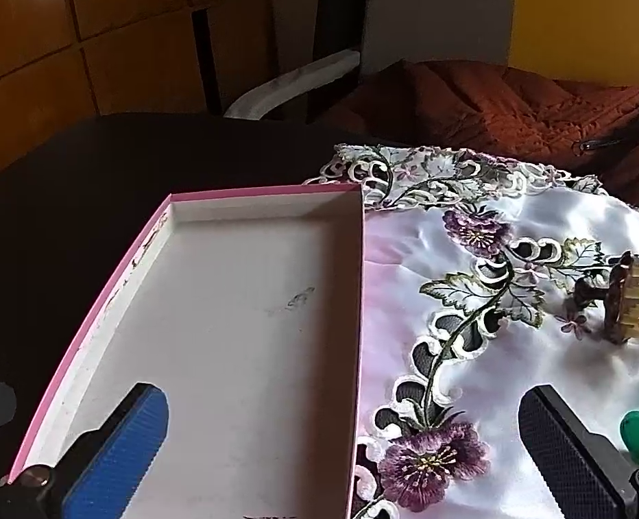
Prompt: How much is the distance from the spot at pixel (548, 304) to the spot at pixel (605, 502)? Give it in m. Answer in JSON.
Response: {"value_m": 0.238}

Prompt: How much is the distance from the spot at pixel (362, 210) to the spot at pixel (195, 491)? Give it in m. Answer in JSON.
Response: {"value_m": 0.234}

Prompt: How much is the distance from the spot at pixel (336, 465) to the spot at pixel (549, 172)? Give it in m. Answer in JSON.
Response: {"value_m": 0.384}

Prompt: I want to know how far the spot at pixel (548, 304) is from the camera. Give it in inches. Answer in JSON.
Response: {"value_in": 10.6}

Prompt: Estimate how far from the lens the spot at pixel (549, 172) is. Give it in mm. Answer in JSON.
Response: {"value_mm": 412}

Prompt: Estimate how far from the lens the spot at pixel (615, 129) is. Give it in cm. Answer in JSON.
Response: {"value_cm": 53.3}

